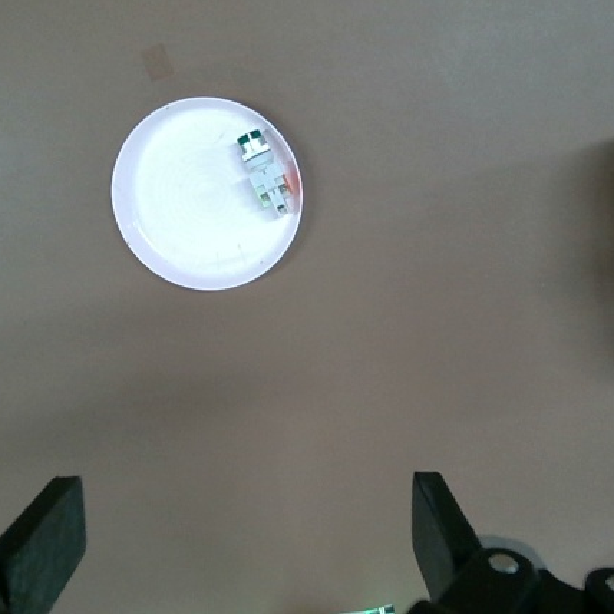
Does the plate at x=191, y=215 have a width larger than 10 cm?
Yep

